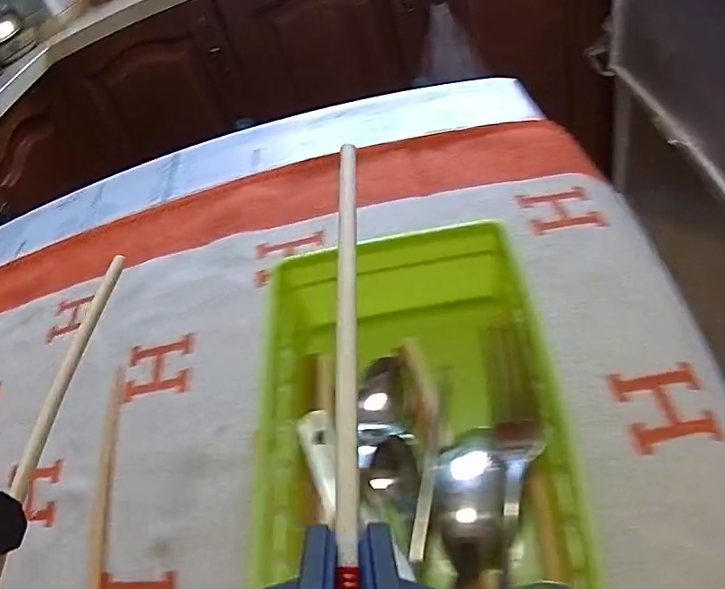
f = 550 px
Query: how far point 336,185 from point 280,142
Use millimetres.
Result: Looks like 114 mm.
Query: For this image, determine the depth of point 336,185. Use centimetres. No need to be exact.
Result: It's about 40 cm away.
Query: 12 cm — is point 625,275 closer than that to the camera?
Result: no
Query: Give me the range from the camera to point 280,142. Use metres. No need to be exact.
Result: About 0.48 m from the camera.
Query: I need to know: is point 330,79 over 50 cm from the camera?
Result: yes
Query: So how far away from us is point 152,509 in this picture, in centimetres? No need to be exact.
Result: It's 25 cm away.
